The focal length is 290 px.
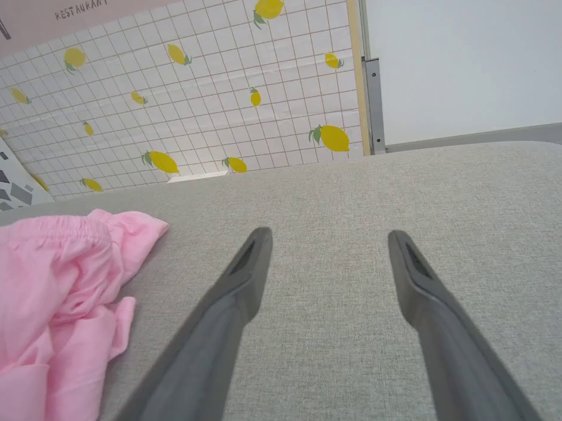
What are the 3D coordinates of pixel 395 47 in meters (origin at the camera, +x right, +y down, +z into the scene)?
(0.316, -0.453, 0.776)

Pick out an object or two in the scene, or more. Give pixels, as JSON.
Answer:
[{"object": "shorts", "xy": [28, 306]}]

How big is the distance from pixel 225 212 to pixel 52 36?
2.791 feet

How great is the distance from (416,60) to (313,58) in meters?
0.321

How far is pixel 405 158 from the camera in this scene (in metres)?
0.350

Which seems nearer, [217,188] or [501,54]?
[217,188]

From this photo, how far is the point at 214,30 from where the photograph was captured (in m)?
0.713

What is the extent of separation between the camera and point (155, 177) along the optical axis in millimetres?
1015

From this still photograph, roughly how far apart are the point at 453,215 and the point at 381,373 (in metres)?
0.149

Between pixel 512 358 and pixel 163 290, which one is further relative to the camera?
pixel 163 290

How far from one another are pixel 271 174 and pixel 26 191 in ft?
4.007

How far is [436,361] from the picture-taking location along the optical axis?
64 mm

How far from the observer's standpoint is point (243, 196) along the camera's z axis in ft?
1.145

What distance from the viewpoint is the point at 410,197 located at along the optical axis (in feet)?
0.892

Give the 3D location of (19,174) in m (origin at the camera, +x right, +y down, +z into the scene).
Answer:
(-0.925, -0.129, 1.130)

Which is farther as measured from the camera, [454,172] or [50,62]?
[50,62]

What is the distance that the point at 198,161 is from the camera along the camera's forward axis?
94.5cm

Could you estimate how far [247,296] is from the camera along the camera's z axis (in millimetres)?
84
